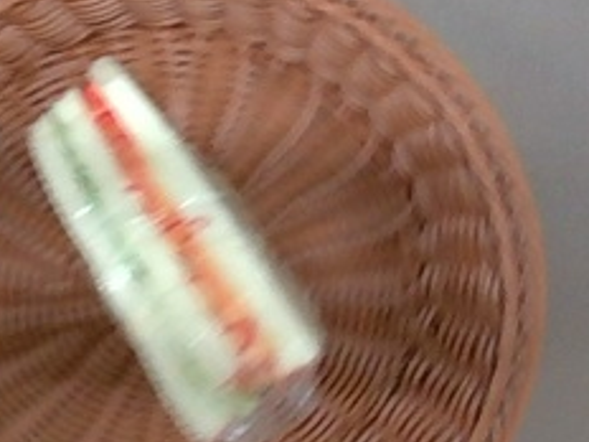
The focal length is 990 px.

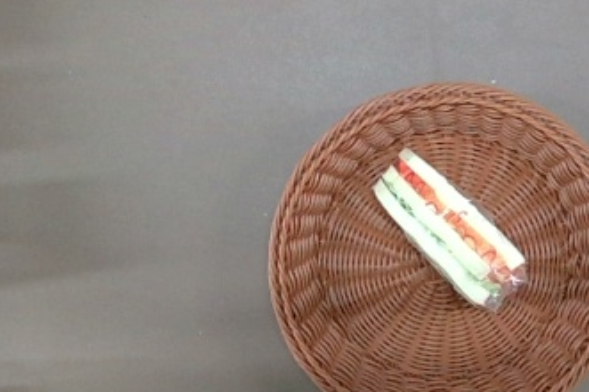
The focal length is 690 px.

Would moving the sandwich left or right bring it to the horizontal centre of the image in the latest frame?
Left.
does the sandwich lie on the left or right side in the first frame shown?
Left.
